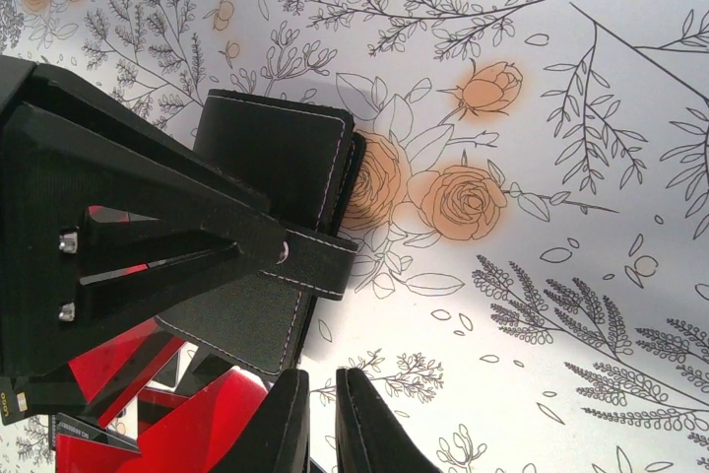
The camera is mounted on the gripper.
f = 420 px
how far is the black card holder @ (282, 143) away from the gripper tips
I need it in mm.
97mm
